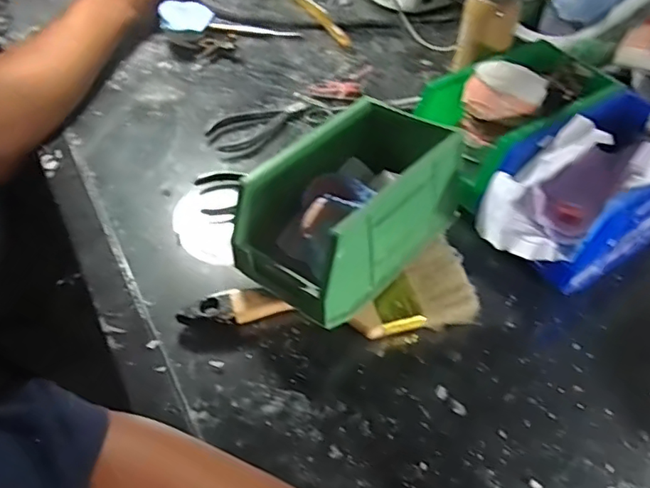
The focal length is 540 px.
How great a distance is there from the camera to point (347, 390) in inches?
15.03

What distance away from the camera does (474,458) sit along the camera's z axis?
1.153 ft

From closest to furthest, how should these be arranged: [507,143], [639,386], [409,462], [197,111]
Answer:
[409,462] < [639,386] < [507,143] < [197,111]

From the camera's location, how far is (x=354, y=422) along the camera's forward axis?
1.201 feet

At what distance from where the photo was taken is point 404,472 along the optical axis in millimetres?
346

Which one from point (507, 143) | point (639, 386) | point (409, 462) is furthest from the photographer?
point (507, 143)

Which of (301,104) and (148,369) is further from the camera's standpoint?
(301,104)

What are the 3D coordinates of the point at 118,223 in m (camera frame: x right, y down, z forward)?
(-0.186, -0.019, 0.486)

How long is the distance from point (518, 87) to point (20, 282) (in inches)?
27.19

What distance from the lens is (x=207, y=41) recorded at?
2.150 ft

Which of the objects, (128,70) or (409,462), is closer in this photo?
(409,462)

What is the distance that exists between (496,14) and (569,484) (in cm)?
39.7

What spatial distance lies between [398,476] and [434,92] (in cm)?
32.0

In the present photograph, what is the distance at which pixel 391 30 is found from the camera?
0.715m

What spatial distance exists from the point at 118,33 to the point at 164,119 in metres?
0.126

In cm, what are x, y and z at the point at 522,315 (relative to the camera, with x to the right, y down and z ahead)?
(15.4, 5.6, 42.2)

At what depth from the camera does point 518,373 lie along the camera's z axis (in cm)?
39.2

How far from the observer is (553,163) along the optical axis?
41.5 cm

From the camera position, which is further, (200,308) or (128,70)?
(128,70)

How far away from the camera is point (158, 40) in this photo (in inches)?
26.45

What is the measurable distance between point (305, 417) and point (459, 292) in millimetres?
151

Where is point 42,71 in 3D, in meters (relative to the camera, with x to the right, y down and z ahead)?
(-0.284, -0.173, 0.542)

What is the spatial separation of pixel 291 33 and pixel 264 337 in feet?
1.468
